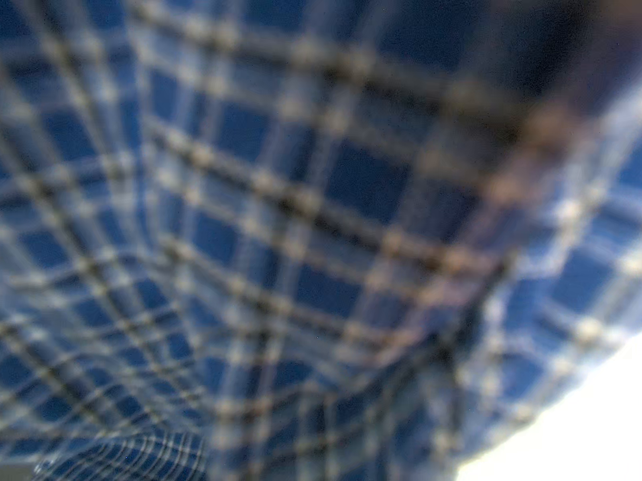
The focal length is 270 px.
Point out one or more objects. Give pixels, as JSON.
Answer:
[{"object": "blurred check fabric", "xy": [243, 209]}]

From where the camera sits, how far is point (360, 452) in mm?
63

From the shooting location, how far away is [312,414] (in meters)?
0.072

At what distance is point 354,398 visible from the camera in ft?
0.239

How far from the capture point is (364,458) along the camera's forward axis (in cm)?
6.2

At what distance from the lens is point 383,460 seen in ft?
0.207

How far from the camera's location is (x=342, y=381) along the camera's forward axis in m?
0.073
